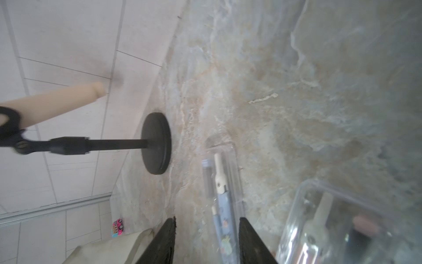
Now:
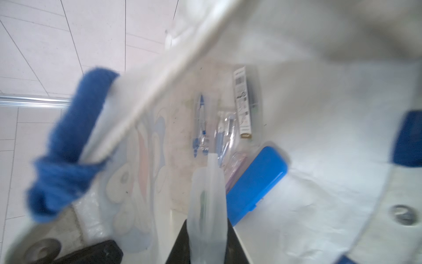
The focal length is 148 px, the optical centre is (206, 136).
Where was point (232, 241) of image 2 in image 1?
on the gripper
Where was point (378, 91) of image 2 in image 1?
out of view
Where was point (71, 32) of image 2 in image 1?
out of view
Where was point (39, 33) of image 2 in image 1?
out of view
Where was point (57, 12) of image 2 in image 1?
out of view
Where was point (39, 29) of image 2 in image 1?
out of view
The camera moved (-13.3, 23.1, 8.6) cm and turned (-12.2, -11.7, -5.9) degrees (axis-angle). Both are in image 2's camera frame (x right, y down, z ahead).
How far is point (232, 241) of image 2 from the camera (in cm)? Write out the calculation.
Same point in image 1: it moves with the camera, so can't triangulate
Depth ≈ 7.1 cm
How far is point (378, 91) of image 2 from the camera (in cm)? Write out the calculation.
Same point in image 1: out of view, so can't triangulate
Depth ≈ 13.6 cm
